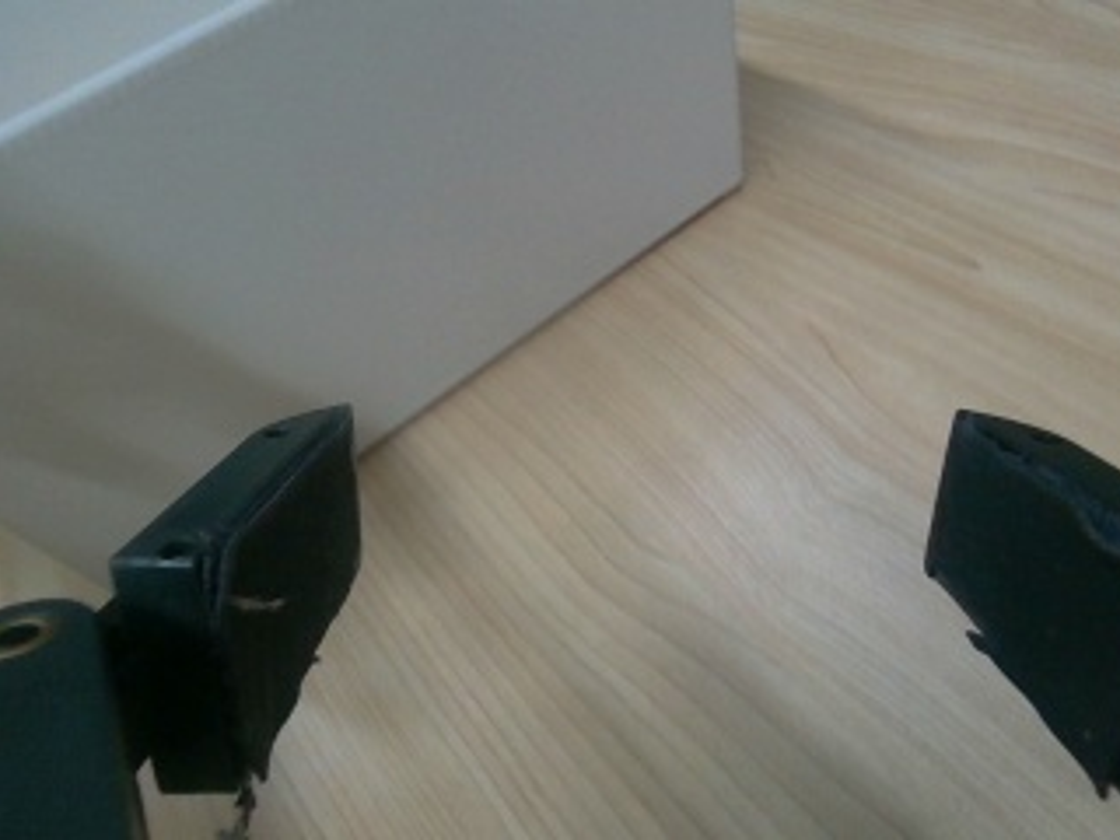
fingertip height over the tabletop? about 11.1 centimetres
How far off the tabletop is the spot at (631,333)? about 0.0 centimetres
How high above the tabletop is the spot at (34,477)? about 7.0 centimetres
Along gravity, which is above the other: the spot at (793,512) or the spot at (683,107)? the spot at (683,107)
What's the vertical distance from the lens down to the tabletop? about 20.3 centimetres
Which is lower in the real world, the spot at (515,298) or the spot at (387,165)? the spot at (515,298)
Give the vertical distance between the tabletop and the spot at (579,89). about 7.9 centimetres
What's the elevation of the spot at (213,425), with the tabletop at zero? about 5.0 centimetres
